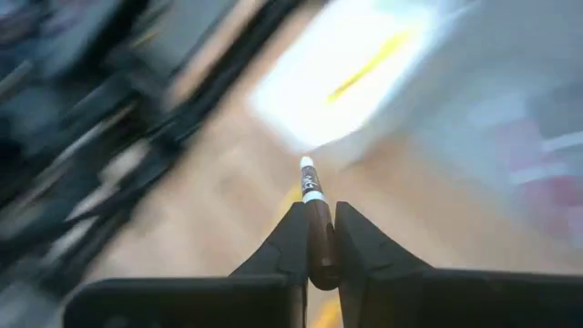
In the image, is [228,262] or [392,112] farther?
[228,262]

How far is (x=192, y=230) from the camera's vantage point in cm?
45.7

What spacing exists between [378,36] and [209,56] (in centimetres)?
36.6

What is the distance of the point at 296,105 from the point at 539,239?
297 millimetres

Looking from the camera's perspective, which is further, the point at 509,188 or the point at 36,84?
the point at 36,84

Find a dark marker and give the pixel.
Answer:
(311, 219)

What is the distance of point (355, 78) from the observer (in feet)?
1.28

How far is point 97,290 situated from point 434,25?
0.36 metres

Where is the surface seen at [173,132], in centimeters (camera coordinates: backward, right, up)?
(-53.9, -21.1, 6.1)

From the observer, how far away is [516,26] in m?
0.25

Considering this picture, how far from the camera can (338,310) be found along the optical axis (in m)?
0.29

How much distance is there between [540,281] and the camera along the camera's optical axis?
0.116 feet

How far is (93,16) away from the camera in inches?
26.55

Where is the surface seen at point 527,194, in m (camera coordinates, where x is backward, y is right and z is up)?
(-0.248, 0.203, -0.024)

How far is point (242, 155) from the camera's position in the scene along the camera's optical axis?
458mm

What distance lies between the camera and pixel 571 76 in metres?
0.25

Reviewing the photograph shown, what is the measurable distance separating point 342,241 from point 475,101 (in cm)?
29.2

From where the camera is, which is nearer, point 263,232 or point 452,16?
point 452,16
